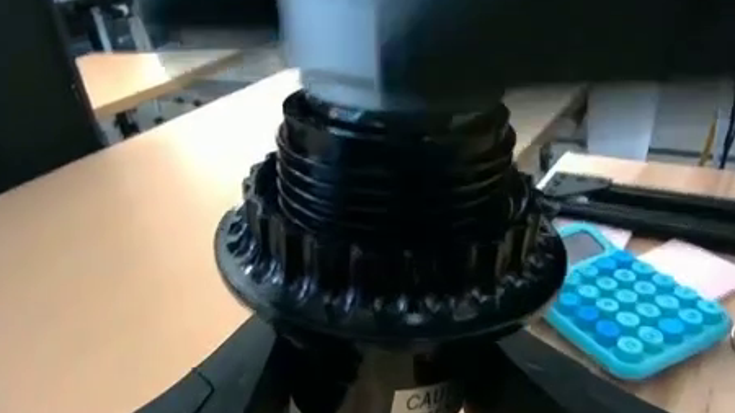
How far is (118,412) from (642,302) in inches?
16.56

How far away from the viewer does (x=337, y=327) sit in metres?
0.07

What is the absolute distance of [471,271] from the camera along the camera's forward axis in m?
0.07

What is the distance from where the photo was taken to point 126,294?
1.796 feet

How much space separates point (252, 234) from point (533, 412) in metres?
0.05

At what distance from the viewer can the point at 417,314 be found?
0.230ft

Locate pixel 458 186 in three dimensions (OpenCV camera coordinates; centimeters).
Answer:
(1.2, -0.3, 7.2)

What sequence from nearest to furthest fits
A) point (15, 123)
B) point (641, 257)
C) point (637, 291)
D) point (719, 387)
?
point (719, 387), point (637, 291), point (641, 257), point (15, 123)

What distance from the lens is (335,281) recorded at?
0.07 m

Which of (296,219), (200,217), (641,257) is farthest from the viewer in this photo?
(200,217)

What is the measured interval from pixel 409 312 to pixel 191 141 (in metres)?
0.97

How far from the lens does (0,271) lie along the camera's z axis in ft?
2.05

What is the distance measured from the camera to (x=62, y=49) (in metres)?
0.93

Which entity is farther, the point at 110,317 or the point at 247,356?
the point at 110,317

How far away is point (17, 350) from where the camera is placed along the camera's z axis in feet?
1.58

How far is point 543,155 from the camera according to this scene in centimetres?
79.3

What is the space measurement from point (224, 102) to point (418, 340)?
1.17 m

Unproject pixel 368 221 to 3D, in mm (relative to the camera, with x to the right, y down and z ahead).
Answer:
(0, 2, 72)

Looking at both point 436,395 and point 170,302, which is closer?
point 436,395

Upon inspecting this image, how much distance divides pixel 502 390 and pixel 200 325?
1.490 ft

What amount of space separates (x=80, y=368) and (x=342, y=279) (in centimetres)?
47.7

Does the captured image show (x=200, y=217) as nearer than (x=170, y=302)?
No

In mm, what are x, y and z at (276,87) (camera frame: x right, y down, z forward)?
(-210, -273, 1219)
